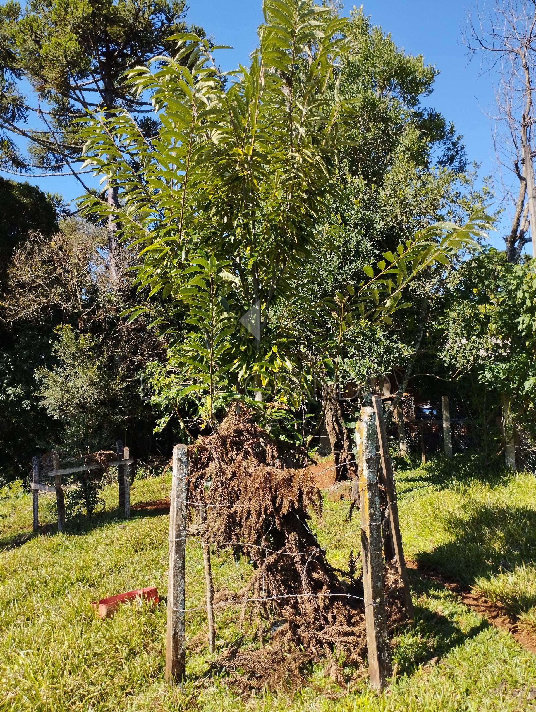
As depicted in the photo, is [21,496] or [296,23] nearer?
[296,23]

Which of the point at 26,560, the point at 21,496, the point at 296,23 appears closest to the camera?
the point at 296,23

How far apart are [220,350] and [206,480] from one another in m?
0.88

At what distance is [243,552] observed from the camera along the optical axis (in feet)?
10.6

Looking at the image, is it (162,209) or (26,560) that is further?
(26,560)

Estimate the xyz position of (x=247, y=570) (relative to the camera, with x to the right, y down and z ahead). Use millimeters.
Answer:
(-214, 2229, 5078)

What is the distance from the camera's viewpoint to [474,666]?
10.3 ft

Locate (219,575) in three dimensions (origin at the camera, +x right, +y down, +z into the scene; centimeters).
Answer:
(-50, 226, 503)

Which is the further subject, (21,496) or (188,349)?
(21,496)

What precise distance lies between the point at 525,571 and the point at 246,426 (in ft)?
10.3

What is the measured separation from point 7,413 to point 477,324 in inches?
468

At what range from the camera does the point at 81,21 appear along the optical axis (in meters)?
13.1

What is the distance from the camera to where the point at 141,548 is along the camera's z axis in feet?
20.4

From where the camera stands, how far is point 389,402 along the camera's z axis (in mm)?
12477

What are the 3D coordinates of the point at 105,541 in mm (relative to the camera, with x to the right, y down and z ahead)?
(-2235, 2550, 6711)

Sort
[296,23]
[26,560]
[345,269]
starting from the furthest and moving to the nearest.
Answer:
[345,269] > [26,560] > [296,23]

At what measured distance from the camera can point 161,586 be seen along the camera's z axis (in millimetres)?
4789

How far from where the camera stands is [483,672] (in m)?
3.09

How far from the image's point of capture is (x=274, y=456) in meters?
3.15

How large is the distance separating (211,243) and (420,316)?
274 inches

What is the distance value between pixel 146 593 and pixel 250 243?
3245 mm

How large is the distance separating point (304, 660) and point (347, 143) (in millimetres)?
3360

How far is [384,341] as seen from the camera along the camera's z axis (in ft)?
28.3
